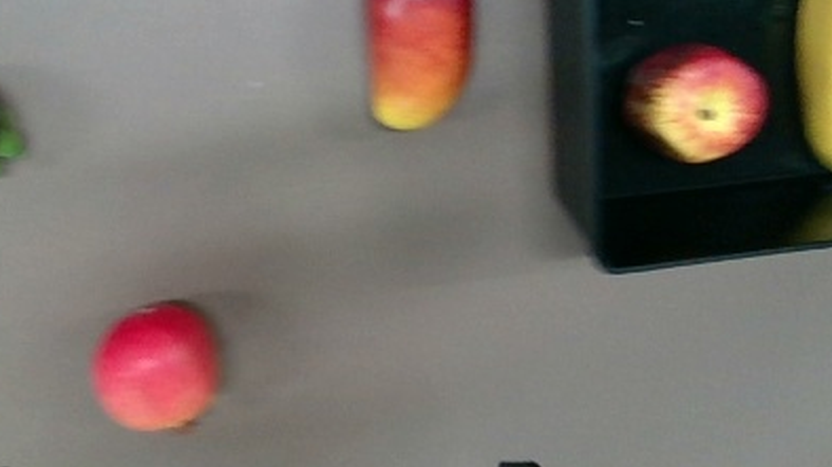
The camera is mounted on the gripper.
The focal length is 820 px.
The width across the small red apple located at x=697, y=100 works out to 7.5 centimeters.
